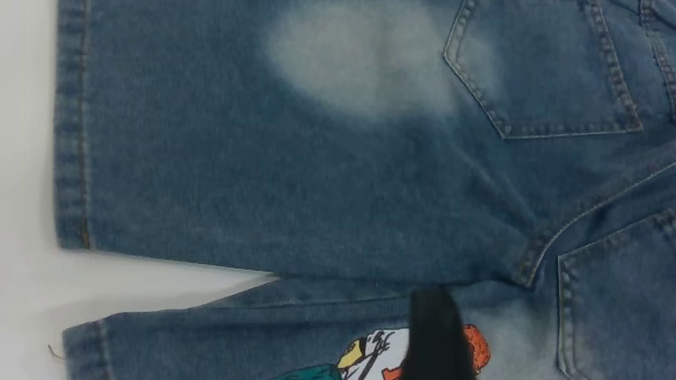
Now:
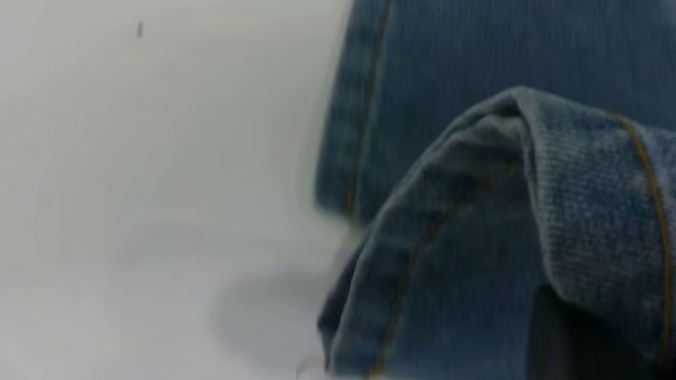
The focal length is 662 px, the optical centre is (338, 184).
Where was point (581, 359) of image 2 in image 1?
on the gripper
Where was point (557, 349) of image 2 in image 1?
on the gripper
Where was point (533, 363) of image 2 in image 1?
on the gripper
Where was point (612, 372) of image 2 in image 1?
on the gripper
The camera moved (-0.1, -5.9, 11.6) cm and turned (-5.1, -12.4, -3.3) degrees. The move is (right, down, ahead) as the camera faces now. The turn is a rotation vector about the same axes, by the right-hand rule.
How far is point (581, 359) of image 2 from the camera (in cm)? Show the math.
In image 1: it moves with the camera, so can't triangulate
Depth ≈ 9.8 cm
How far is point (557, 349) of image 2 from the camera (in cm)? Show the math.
In image 1: it moves with the camera, so can't triangulate
Depth ≈ 10.6 cm
